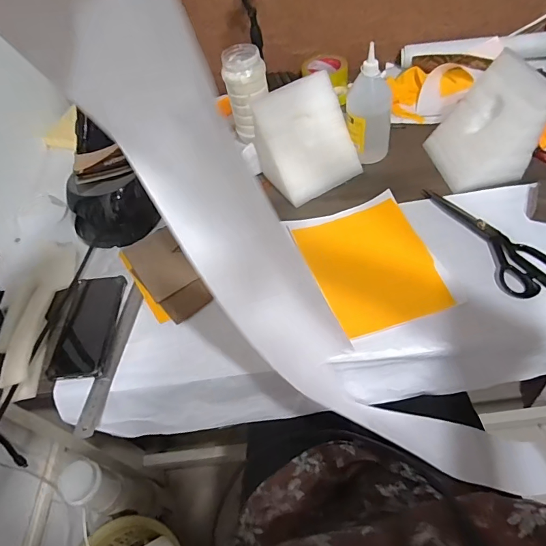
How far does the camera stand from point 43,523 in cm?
79.7

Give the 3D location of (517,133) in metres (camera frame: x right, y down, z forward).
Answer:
(0.372, -0.212, 0.605)

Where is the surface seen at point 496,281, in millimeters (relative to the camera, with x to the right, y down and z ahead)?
(316, 11, 566)

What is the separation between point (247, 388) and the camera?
55.3 centimetres

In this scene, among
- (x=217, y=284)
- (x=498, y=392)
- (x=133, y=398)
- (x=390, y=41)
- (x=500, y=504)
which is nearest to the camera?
(x=500, y=504)

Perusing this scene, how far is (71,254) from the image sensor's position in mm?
709

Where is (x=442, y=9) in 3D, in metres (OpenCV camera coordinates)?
(0.364, -0.568, 0.856)

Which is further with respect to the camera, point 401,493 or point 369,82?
point 369,82

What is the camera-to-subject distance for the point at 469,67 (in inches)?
32.58

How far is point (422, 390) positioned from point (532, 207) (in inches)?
13.28

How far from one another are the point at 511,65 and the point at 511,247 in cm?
28.9

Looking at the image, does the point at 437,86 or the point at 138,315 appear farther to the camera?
the point at 437,86

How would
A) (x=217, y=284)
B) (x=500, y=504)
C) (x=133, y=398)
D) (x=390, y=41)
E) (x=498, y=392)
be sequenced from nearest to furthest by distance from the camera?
(x=500, y=504) → (x=217, y=284) → (x=133, y=398) → (x=390, y=41) → (x=498, y=392)

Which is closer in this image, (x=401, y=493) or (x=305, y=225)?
(x=401, y=493)

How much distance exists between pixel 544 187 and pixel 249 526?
0.656 m

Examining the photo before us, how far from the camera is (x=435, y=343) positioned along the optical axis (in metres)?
0.525

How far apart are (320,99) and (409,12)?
1.285 feet

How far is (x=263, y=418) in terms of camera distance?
0.579 metres

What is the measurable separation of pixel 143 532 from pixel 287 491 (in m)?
0.628

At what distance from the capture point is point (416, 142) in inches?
30.21

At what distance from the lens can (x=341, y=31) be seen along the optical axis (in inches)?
35.45

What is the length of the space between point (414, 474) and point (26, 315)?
1.947 feet

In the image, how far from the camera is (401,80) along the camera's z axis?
0.871m
